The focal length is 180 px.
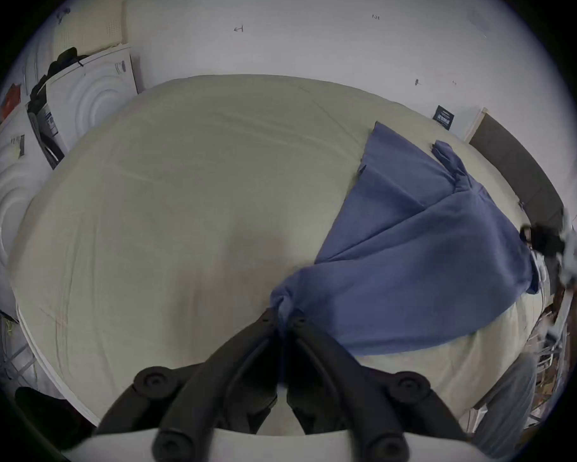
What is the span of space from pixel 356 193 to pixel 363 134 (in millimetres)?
180

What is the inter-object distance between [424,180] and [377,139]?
4.23 inches

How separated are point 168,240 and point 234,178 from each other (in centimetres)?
9.1

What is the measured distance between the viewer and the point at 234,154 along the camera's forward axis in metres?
0.202

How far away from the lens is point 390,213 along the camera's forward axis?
0.582 feet

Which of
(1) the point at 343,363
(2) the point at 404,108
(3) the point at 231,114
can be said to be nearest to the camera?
(1) the point at 343,363

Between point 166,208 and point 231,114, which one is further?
point 231,114

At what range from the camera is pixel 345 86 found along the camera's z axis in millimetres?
676

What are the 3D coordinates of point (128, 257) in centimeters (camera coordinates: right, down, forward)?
(-14.8, 2.3, 12.2)

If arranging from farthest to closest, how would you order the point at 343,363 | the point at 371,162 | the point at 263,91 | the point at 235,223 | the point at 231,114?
the point at 263,91 → the point at 231,114 → the point at 371,162 → the point at 235,223 → the point at 343,363

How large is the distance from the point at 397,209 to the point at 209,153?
23.7 centimetres

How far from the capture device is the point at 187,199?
0.522 feet

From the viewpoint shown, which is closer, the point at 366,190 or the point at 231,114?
the point at 366,190

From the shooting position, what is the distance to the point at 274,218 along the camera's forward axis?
0.515 ft

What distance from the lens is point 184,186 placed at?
6.64 inches

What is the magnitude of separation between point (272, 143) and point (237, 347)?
0.755ft

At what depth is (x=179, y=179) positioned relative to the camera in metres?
0.174

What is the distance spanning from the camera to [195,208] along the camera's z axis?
154 mm

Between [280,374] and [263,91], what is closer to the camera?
[280,374]

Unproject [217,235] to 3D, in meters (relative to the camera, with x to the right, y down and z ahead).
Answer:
(-0.059, 0.004, 0.143)

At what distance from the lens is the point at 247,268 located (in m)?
0.133

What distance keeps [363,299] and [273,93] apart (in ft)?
1.650

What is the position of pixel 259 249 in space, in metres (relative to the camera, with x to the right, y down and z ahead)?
(-0.023, 0.015, 0.141)
